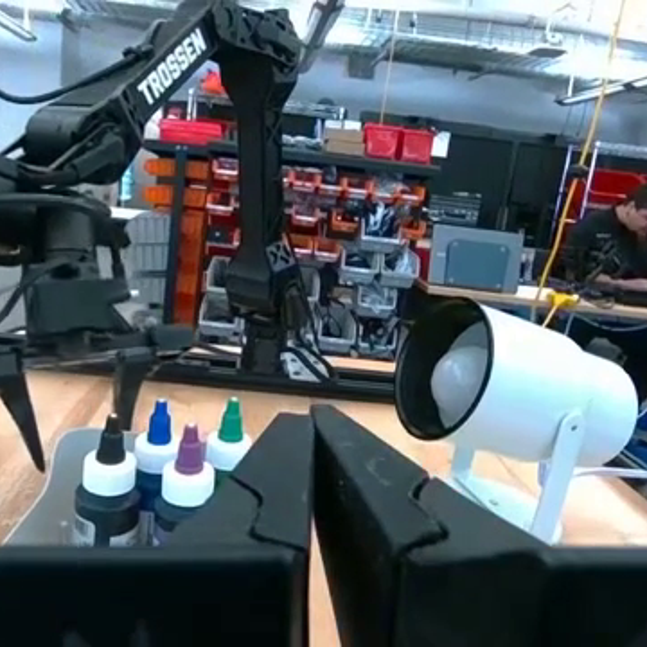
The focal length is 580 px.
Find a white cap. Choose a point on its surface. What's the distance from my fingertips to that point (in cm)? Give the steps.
Where the fingertips would meet: pixel (310, 425), depth ≈ 10.9 cm
White cap: pixel (108, 478), depth ≈ 30.1 cm
Forward = object depth - fingertip depth = 30.1 - 10.9 = 19.2 cm
Right of the fingertips ≈ -8.6 cm
Down from the fingertips ≈ 6.1 cm
Total distance = sqrt(forward^2 + right^2 + down^2) = sqrt(19.2^2 + (-8.6)^2 + 6.1^2) = 21.9 cm
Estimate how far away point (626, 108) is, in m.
4.69
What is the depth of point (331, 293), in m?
2.32
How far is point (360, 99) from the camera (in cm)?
468.8
